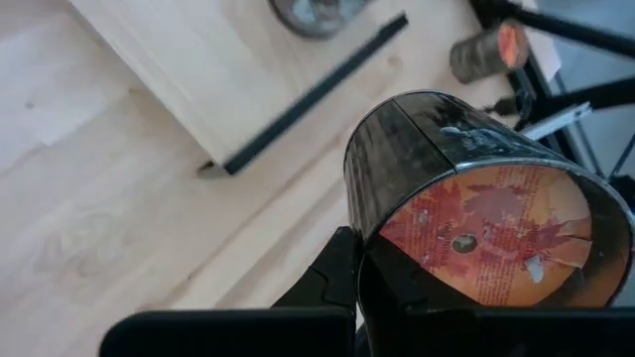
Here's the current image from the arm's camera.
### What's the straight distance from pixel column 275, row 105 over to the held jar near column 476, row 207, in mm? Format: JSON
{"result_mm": 184}

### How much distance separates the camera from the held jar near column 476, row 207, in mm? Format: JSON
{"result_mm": 112}

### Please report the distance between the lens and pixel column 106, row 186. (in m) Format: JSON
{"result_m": 0.327}

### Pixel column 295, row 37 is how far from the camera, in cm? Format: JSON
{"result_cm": 26.2}

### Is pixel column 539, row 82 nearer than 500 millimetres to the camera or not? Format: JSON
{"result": false}

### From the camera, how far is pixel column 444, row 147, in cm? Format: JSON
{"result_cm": 9.2}

